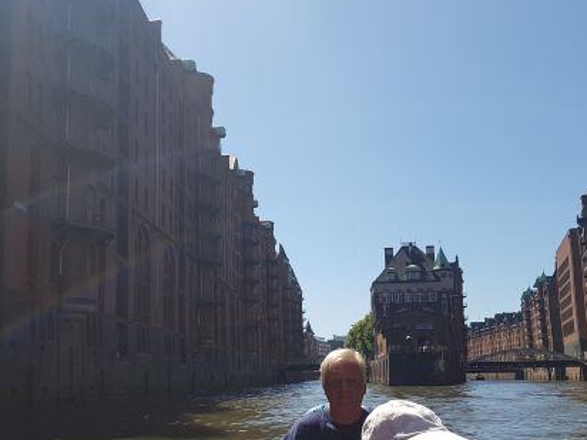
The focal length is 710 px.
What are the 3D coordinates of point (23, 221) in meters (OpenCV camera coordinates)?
(-14.73, 0.06, 38.11)

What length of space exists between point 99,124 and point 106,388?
689 inches

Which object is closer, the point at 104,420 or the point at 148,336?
the point at 104,420

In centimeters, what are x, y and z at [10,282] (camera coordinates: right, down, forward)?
(-1455, 321, 3578)

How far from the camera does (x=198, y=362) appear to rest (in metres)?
72.0

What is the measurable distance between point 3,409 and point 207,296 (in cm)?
4567

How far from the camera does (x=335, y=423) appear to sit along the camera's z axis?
5.64 meters

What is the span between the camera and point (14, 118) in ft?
123

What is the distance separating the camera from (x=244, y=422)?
30608 mm

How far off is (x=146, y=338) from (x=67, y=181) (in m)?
16.2

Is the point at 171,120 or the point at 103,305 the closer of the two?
the point at 103,305

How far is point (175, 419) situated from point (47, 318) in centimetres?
1217

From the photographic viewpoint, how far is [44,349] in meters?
38.4

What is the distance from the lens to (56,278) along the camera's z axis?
42.1 m

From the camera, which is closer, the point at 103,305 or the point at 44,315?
the point at 44,315

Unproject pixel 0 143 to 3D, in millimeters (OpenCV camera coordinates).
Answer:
(-15283, -4027, 36573)

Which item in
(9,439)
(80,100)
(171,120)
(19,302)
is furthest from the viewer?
(171,120)

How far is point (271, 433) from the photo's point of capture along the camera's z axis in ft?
82.9

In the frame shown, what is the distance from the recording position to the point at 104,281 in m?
47.4

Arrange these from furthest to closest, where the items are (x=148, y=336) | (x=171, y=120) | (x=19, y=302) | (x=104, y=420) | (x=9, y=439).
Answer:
1. (x=171, y=120)
2. (x=148, y=336)
3. (x=19, y=302)
4. (x=104, y=420)
5. (x=9, y=439)

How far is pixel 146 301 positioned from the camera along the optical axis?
5670 centimetres

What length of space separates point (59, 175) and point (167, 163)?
25.1 meters

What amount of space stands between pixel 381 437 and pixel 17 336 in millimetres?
36061
